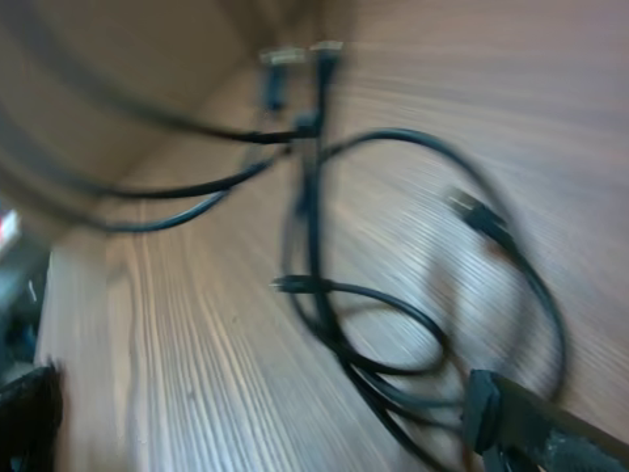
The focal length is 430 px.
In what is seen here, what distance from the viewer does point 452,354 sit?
242 mm

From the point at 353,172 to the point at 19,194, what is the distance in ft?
2.21

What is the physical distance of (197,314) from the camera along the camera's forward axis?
1.297 feet

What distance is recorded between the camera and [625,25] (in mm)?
318

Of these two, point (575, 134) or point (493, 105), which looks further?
point (493, 105)

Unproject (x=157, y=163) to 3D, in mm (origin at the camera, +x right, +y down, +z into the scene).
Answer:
(-277, -129, 725)

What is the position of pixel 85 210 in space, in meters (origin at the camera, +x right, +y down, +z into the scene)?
(-0.451, -0.051, 0.794)

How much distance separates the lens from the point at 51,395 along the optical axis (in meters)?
0.09

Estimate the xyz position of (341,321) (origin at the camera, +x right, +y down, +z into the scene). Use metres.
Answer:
(0.018, 0.059, 0.296)

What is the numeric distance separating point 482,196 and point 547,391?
0.13m

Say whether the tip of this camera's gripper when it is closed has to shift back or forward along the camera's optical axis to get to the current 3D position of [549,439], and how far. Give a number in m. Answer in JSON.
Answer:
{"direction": "back", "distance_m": 0.020}

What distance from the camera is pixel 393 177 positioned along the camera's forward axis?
0.36 meters

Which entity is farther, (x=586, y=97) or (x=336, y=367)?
(x=586, y=97)

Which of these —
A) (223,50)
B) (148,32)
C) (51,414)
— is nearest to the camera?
(51,414)

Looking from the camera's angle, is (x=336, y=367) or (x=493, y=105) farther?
(x=493, y=105)

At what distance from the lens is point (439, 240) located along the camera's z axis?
0.29 metres

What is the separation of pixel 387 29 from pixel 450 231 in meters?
0.34

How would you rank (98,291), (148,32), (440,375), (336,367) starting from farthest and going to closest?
(148,32) → (98,291) → (336,367) → (440,375)

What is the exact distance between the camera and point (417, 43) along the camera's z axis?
0.46 metres

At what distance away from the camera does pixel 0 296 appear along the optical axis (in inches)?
82.12

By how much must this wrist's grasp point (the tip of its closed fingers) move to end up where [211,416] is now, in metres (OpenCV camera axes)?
(-0.067, 0.100, 0.216)

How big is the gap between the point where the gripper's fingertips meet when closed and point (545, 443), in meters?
0.05

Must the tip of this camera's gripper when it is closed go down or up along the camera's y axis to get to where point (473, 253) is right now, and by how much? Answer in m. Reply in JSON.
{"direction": "up", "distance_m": 0.024}

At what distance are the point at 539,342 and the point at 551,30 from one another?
0.873ft

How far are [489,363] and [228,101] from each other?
597mm

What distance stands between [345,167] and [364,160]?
2.1 cm

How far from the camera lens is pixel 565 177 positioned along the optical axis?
0.889 feet
